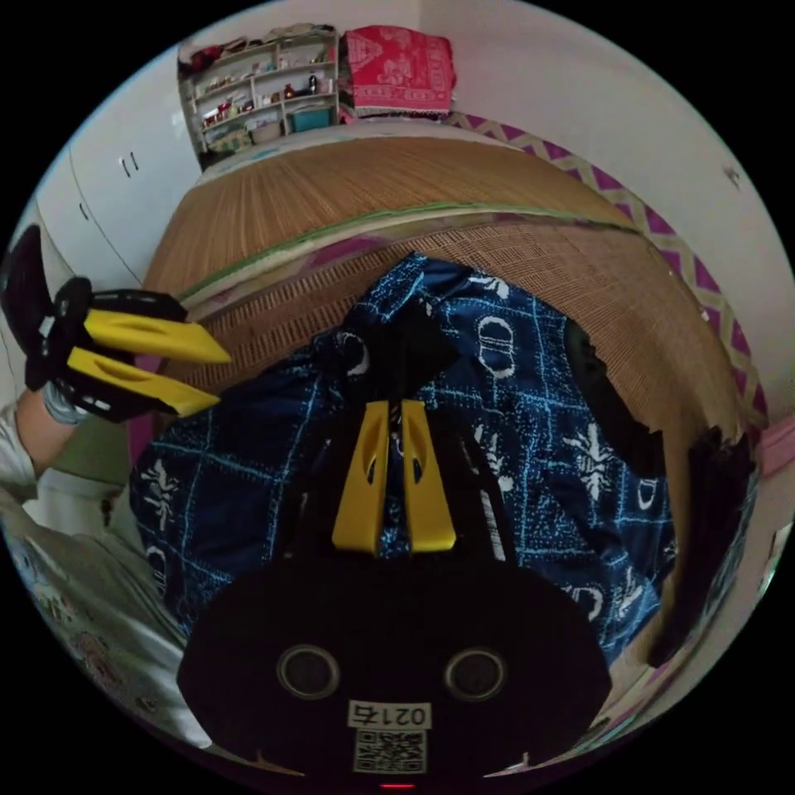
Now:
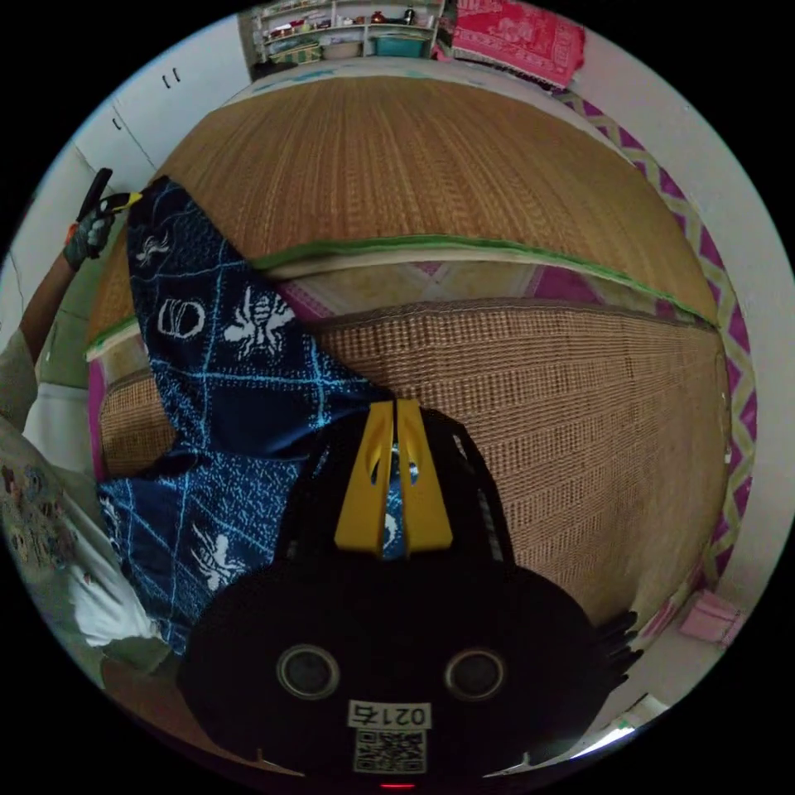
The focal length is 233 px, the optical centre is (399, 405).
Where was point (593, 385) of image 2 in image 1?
[532, 251]
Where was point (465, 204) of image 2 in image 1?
[422, 195]
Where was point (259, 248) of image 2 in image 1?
[314, 223]
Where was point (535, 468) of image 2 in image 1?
[521, 282]
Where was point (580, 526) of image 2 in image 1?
[580, 319]
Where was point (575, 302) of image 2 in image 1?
[502, 222]
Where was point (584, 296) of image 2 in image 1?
[506, 220]
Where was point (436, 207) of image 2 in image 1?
[408, 198]
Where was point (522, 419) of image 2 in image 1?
[498, 262]
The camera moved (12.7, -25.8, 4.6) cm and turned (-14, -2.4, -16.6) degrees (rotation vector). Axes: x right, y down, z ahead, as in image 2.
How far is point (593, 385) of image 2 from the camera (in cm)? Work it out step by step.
Match in image 1: (532, 251)
Lens distortion: too large to triangulate
Depth by eye: about 21.9 cm
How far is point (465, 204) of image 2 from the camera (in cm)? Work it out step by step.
Match in image 1: (422, 195)
Lens distortion: too large to triangulate
Depth by eye: about 22.3 cm
